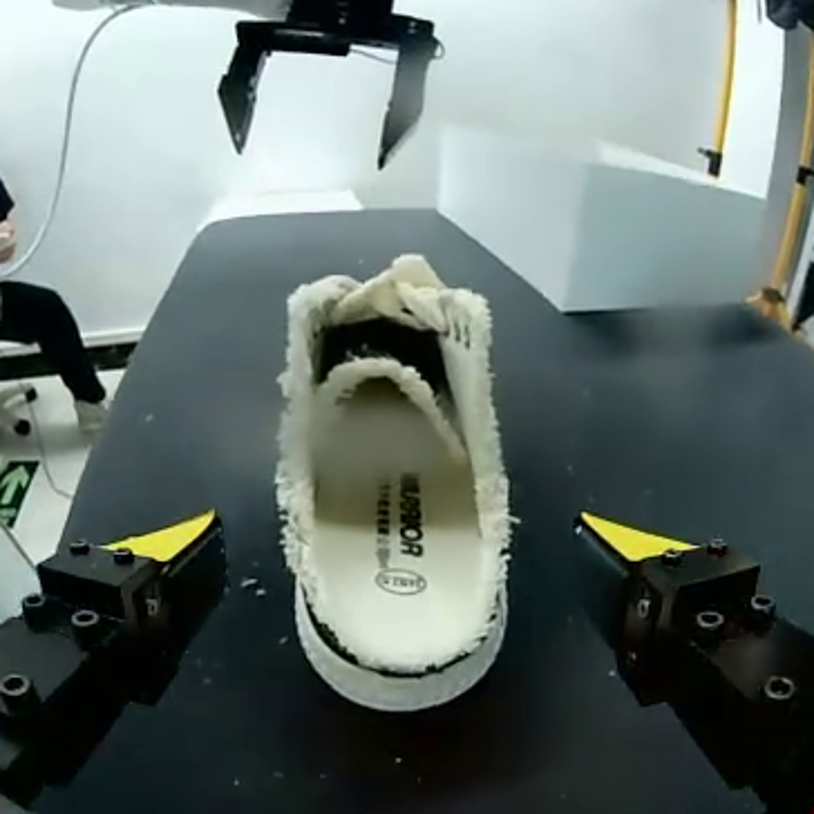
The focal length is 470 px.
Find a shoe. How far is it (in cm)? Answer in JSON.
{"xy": [392, 488], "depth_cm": 18.2}
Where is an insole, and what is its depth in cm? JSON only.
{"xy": [396, 553], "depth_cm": 15.7}
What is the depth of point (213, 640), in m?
0.149
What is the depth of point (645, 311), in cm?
43.4
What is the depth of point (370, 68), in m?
1.345
